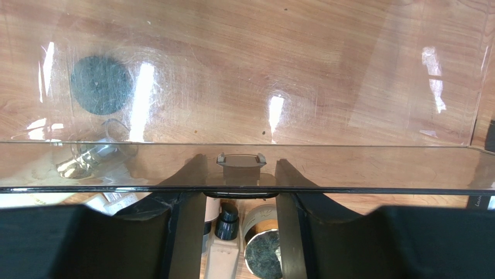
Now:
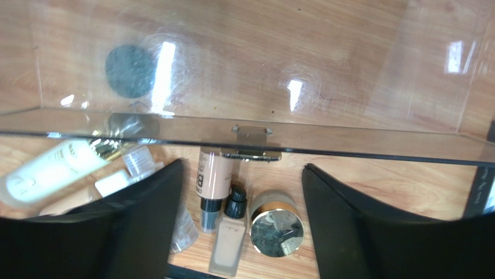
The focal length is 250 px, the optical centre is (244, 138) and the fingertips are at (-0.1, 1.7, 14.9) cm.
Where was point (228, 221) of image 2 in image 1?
[220, 244]
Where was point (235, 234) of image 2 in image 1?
[228, 257]
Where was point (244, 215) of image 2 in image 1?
[236, 235]
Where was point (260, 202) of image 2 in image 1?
[253, 220]
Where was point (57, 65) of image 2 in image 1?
[14, 81]
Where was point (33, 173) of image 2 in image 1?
out of view
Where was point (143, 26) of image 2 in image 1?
[113, 34]
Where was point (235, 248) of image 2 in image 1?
[228, 271]
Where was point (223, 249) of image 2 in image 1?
[215, 274]
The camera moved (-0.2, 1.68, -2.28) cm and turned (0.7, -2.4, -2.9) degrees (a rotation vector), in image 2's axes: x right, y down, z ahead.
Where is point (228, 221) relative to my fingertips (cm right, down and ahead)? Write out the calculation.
In image 1: (220, 244)
Lens distortion: small
Corrected for the turn = (220, 244) rotated by (-0.7, 2.4, 2.9) degrees = (225, 246)
Disparity in y = 246 - 221 = 25 px
Pixels from centre = 246 - 138 = 108 px
Depth = (focal length · move down - pixels from centre · move ahead) / disparity = (250 · 1.68 - 108 · (-2.28)) / 25 = (420 - (-246.24)) / 25 = 666.24 / 25 = 26.6 cm
Right of the camera = (x - centre x) · depth / focal length = (228 - 244) · 26.6 / 250 = -1.7 cm
Down from the camera = (y - centre y) · depth / focal length = (221 - 138) · 26.6 / 250 = 8.8 cm
Offset = (right, down, depth) - fingertips = (-1.7, 8.8, 26.6) - (-0.1, 1.7, 14.9) = (-1.6, 7.1, 11.7) cm
Would the fingertips close on that exact spot? no
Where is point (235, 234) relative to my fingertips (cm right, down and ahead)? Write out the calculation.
In image 1: (228, 257)
Lens distortion: small
Corrected for the turn = (228, 257) rotated by (-0.7, 2.4, 2.9) degrees = (232, 260)
Disparity in y = 260 - 234 = 26 px
Pixels from centre = 260 - 138 = 122 px
Depth = (focal length · move down - pixels from centre · move ahead) / disparity = (250 · 1.68 - 122 · (-2.28)) / 26 = (420 - (-278.16)) / 26 = 698.16 / 26 = 26.9 cm
Right of the camera = (x - centre x) · depth / focal length = (235 - 244) · 26.9 / 250 = -1.0 cm
Down from the camera = (y - centre y) · depth / focal length = (234 - 138) · 26.9 / 250 = 10.3 cm
Offset = (right, down, depth) - fingertips = (-1.0, 10.3, 26.9) - (-0.1, 1.7, 14.9) = (-0.9, 8.6, 12.0) cm
Would the fingertips close on that exact spot? no
